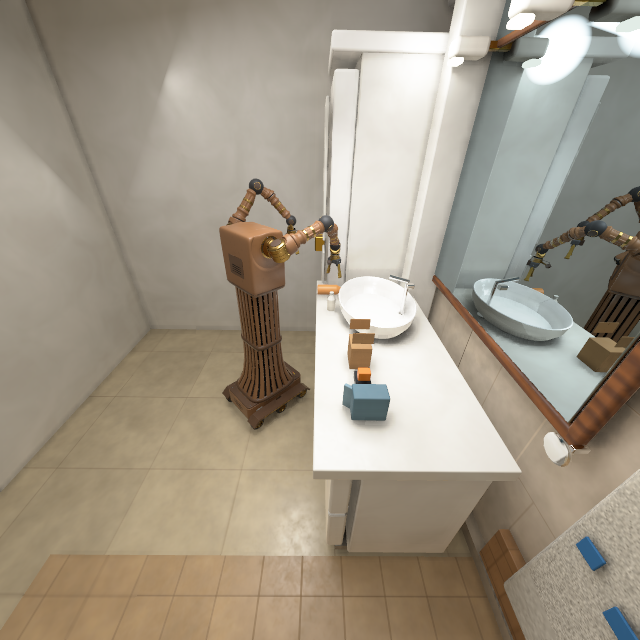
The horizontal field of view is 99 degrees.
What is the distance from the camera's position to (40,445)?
74.38 inches

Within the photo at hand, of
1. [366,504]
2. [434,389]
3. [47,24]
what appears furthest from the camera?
[47,24]

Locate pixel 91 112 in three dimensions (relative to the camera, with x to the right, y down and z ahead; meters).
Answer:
(-1.728, -1.569, 2.058)

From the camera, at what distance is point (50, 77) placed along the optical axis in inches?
75.64

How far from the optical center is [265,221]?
2.488 meters

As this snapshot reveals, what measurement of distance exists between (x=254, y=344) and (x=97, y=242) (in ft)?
5.811

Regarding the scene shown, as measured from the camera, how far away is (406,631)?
1202 mm

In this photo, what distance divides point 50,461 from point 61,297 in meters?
1.140

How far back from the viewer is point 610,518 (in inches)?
27.94

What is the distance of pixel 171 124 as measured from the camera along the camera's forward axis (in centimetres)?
209.8

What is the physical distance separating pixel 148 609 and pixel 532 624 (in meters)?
1.579

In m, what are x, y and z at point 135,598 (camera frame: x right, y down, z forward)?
(-0.864, 1.304, 1.274)

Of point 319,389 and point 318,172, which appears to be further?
point 318,172

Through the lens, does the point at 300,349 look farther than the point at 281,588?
Yes

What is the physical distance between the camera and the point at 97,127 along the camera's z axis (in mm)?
2108

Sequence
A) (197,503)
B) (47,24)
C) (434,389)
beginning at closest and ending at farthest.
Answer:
(434,389) < (197,503) < (47,24)

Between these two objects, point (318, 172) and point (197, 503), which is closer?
point (197, 503)

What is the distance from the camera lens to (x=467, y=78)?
1.364m

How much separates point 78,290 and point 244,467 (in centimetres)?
190.8

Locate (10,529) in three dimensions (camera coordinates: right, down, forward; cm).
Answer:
(-170.2, 115.2, 149.7)

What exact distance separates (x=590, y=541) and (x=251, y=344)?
5.599ft

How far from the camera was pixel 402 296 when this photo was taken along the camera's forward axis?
1.854 meters

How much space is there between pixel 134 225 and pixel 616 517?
335.4 cm
